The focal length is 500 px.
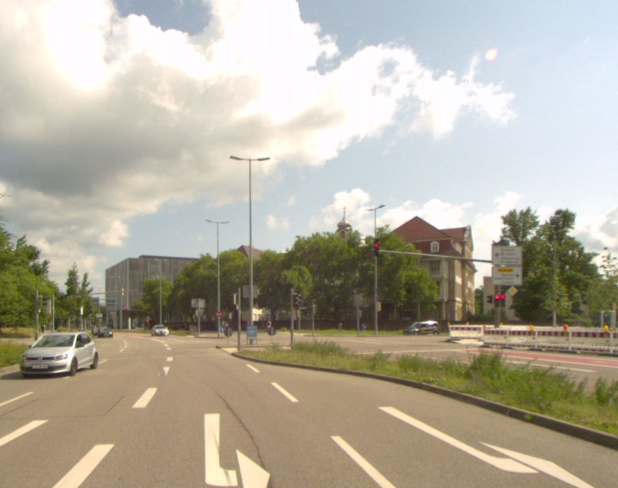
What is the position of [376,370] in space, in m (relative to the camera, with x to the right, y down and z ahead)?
(1.90, 3.77, 14.69)

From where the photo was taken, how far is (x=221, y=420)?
8.15m

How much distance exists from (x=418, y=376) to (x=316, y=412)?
3985 millimetres

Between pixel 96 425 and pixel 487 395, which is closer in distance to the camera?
pixel 96 425

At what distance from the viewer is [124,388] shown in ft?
40.3

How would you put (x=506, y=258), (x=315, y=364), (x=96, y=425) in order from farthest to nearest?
1. (x=506, y=258)
2. (x=315, y=364)
3. (x=96, y=425)

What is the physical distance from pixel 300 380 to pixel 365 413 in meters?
5.16

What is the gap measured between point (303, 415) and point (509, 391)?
4.55 m

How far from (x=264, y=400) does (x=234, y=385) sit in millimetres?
2644

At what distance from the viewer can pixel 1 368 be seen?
52.6 feet

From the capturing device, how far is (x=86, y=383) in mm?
13423

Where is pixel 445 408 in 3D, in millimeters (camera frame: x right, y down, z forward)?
(2435, 3040, 9185)

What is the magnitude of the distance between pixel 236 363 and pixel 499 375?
10.9 m

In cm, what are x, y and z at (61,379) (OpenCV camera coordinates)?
(-798, 426, 1445)

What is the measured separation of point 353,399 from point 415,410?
172 cm

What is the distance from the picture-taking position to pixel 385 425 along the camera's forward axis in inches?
306

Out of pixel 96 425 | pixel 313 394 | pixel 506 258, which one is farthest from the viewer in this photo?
pixel 506 258

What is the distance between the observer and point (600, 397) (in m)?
8.66

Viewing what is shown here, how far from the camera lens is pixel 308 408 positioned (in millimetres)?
9293

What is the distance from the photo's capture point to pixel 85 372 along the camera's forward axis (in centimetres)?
1657

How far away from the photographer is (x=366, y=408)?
9.29 m

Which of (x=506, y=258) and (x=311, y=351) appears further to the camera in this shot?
(x=506, y=258)

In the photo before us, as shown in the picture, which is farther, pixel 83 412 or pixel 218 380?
pixel 218 380
